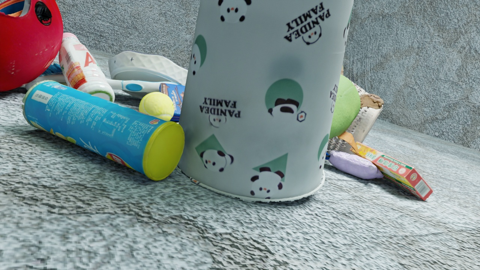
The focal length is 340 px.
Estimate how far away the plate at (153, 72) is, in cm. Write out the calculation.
Edges: (108, 68), (186, 80)
Real size across the line of sight ≈ 19.1 cm
Apparent size = √((186 − 108)² + (80 − 68)²) = 79 px
Depth = focal length × real size ÷ apparent size = 340 × 19.1 ÷ 79 = 82.2 cm
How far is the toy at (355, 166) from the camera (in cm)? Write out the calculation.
Edges: (326, 153), (383, 176)
Real size across the line of sight ≈ 11.7 cm
Apparent size = √((383 − 326)² + (176 − 153)²) = 61 px
Depth = focal length × real size ÷ apparent size = 340 × 11.7 ÷ 61 = 65.2 cm
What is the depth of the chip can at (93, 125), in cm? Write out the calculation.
Edges: (27, 91), (180, 159)
Real size across the line of sight ≈ 21.2 cm
Apparent size = √((180 − 27)² + (159 − 91)²) = 167 px
Depth = focal length × real size ÷ apparent size = 340 × 21.2 ÷ 167 = 43.2 cm
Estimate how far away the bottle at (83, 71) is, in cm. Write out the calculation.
Edges: (65, 32), (108, 100)
Real size across the line of sight ≈ 15.4 cm
Apparent size = √((108 − 65)² + (100 − 32)²) = 80 px
Depth = focal length × real size ÷ apparent size = 340 × 15.4 ÷ 80 = 65.5 cm
